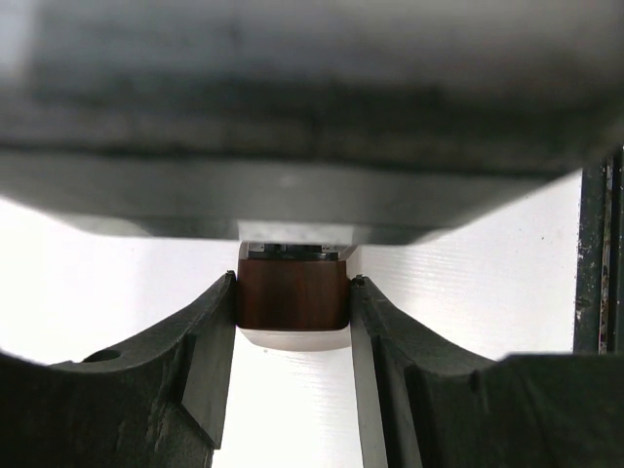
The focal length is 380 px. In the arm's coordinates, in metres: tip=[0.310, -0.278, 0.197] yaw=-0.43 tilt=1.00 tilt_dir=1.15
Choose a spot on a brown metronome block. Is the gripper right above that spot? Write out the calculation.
Brown metronome block: at (283, 294)
Where the gripper would land: (298, 286)
Error right in the image ≈ -0.003 m
Error up in the image ≈ -0.003 m
Image right, in the arm's axes = (cos(yaw), sin(yaw)) = (cos(-0.43), sin(-0.43)) = (0.909, -0.417)
Image up, in the arm's axes = (-sin(yaw), cos(yaw)) = (0.417, 0.909)
Move = error right × image right + error up × image up = -0.003 × (0.909, -0.417) + (-0.003) × (0.417, 0.909) = (-0.004, -0.001) m
Target = tip + move = (0.310, -0.278) + (-0.004, -0.001) = (0.306, -0.279) m
Distance to move = √((-0.004)² + (-0.001)²) = 0.004 m
Lined up (within 0.02 m)? 0.004 < 0.02, so yes
